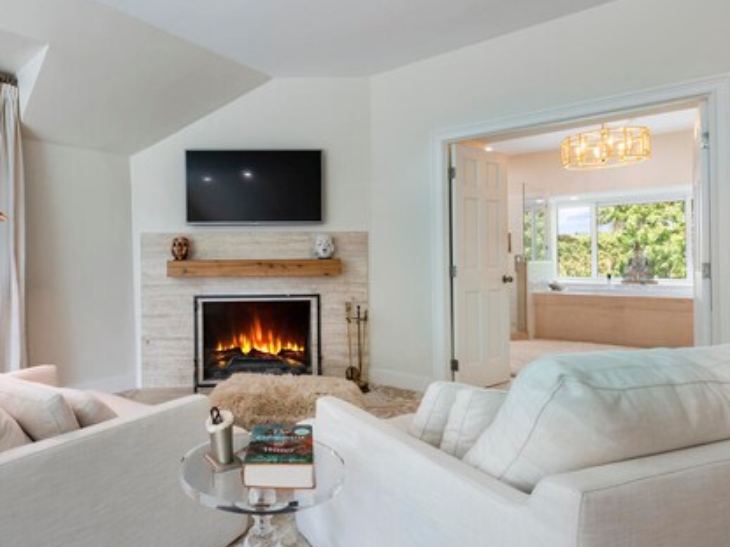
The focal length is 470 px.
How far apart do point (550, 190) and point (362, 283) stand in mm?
4082

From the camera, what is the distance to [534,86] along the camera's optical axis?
3331mm

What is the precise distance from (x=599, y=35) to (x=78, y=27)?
10.7 feet

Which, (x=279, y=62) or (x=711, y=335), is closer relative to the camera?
(x=711, y=335)

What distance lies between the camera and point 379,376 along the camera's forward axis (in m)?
4.06

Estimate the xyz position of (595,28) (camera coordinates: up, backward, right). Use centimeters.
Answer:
(155, -312, 143)

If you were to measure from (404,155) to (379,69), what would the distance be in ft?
2.44

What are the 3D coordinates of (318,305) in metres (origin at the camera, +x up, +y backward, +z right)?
(-0.28, -4.00, -0.43)

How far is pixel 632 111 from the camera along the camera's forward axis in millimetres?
3086

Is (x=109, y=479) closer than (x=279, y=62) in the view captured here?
Yes

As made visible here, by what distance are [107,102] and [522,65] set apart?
9.83ft

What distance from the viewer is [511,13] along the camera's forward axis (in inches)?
122

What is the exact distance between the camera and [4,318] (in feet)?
9.57

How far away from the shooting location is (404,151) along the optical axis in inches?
154

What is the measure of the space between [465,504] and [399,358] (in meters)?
3.00

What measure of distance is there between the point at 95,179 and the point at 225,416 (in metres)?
3.24

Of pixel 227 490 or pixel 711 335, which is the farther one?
pixel 711 335

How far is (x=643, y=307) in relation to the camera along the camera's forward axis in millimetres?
6009

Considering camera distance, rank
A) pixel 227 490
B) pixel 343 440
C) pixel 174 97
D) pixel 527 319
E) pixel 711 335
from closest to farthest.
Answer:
pixel 227 490 → pixel 343 440 → pixel 711 335 → pixel 174 97 → pixel 527 319

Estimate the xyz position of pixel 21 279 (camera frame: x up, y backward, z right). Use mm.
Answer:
(-45, -3009, -2444)

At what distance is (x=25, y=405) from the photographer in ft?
4.08

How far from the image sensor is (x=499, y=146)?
648 cm

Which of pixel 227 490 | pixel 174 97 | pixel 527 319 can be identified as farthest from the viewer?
pixel 527 319
